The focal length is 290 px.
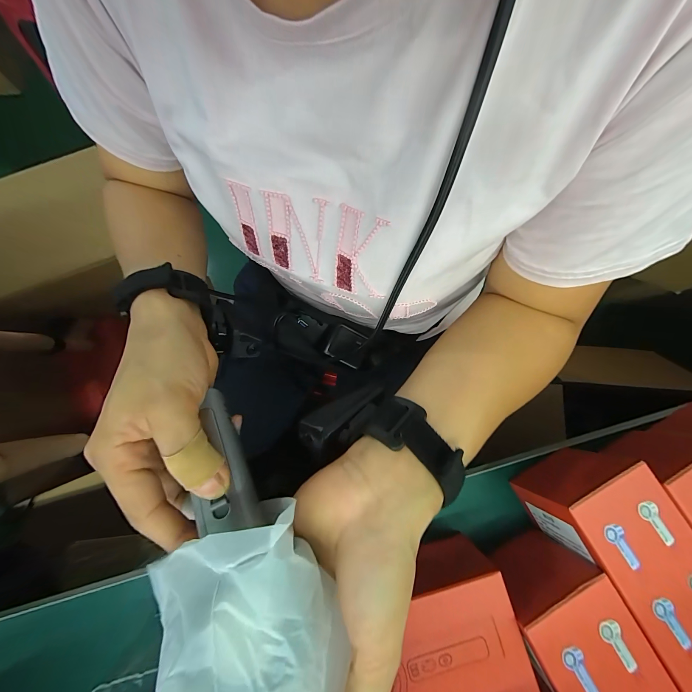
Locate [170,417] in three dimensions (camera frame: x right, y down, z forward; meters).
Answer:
(-0.089, 0.036, 0.147)

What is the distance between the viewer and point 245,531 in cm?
13.2

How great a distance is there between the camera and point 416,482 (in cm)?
15.4

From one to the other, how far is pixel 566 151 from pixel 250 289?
0.417 metres

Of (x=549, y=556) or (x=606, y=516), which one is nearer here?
(x=606, y=516)

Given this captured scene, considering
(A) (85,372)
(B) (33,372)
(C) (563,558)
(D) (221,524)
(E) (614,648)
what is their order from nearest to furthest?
(D) (221,524), (E) (614,648), (C) (563,558), (B) (33,372), (A) (85,372)

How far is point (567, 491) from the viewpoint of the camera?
0.237 meters

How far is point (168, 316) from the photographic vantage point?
0.600 feet

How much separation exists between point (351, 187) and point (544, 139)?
94 mm

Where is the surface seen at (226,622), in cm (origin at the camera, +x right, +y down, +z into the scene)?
(-4.9, 11.3, 11.9)

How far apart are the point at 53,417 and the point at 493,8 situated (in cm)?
98.8

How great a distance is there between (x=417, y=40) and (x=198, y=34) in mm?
108

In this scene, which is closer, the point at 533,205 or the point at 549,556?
the point at 533,205

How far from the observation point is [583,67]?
4.32 inches

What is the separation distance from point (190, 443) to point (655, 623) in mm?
336

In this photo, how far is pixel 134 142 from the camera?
0.238 m

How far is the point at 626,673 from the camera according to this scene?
0.198m

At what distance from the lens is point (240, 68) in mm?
151

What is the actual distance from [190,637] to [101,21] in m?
0.319

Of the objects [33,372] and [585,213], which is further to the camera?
[33,372]

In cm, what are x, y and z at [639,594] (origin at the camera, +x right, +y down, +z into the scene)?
(21.1, 17.8, 20.9)

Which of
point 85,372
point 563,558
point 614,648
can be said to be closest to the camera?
point 614,648

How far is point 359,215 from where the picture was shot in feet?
0.566
